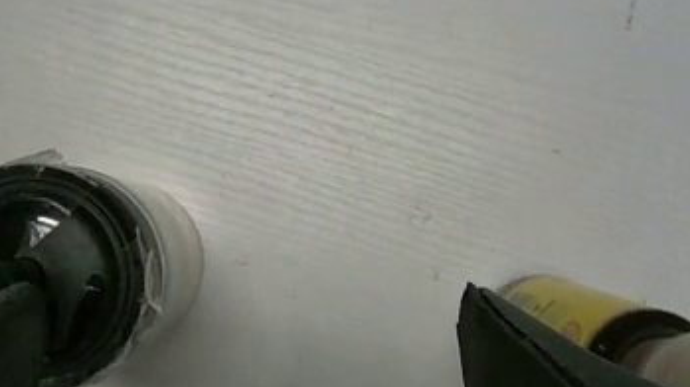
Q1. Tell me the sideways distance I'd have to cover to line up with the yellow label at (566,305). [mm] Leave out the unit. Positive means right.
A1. 94

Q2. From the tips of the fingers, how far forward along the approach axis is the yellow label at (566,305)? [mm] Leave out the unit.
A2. 49

